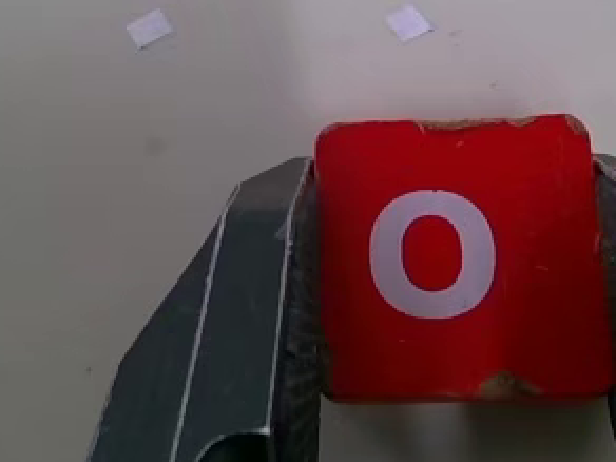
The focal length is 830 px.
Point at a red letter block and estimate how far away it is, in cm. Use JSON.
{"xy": [460, 226], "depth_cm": 9.3}
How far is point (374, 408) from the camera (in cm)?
10.0
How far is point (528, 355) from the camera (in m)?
0.087
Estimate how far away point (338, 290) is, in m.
0.092
